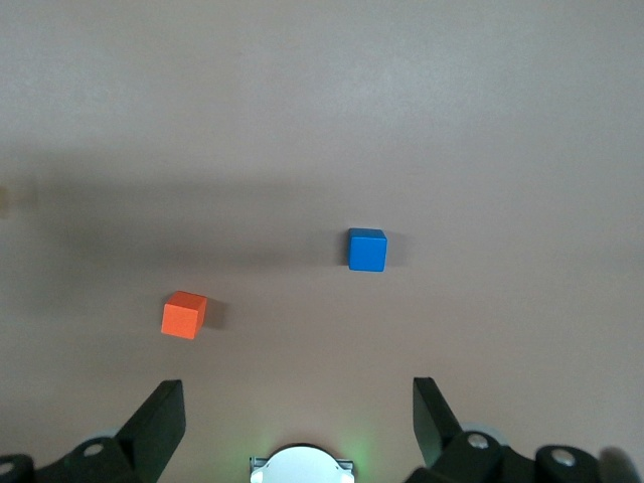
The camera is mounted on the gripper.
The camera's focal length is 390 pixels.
Which sits in front relative to the camera, the surface at (234, 420) or the small dark blue cube at pixel (368, 250)?
small dark blue cube at pixel (368, 250)

distance the small dark blue cube at pixel (368, 250) and the lighter orange-red cube at pixel (183, 313)
In mm, please. Just the number.
284

How much distance separates the camera from the lighter orange-red cube at pixel (183, 313)? In mm, please. Just the number.
567

What's the range from the camera to the surface at (268, 120)? In mm, please. Just the number.
535

Does the gap between the lens and the surface at (172, 363) exceed 400 millimeters?
Yes

How far away from the viewer does the surface at (313, 196) sit? In mm, please. Just the number.
565

How do the surface at (420, 35) and the surface at (414, 364) compare, which is closer to the camera?
surface at (420, 35)

